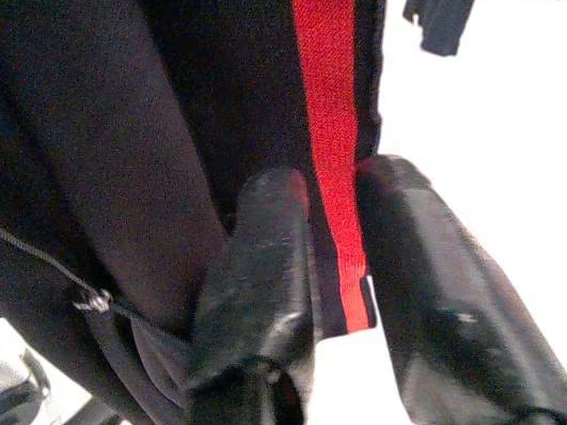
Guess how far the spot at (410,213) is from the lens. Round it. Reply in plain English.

Somewhere near 0.07 meters.

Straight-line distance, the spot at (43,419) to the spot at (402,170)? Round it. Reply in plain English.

0.50 meters

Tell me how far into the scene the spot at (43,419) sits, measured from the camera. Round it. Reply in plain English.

Around 0.45 meters.

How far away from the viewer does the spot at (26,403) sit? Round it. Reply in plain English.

0.43 meters or so.

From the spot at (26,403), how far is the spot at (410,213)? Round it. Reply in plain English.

Best guess: 0.49 meters.

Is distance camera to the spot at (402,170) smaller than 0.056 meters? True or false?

False

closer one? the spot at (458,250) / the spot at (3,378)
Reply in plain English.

The spot at (458,250), I think.

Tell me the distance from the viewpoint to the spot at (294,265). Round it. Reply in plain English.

Around 0.06 meters.

